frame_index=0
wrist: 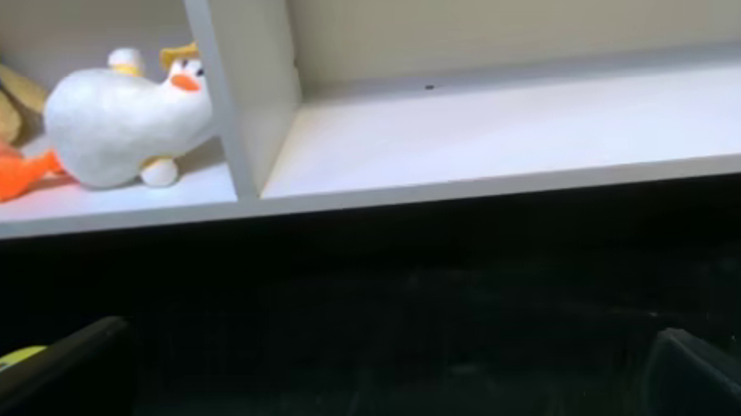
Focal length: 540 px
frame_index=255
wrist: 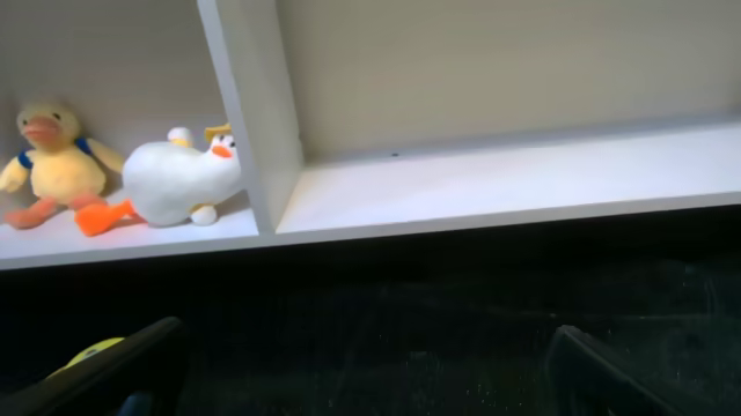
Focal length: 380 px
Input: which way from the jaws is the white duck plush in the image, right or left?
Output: Left.
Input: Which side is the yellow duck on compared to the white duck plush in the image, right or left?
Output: Left.
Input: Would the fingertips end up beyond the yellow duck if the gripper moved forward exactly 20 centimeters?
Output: No.
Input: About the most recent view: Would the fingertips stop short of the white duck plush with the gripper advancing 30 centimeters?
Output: No.
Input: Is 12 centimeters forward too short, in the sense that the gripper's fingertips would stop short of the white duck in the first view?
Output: Yes.
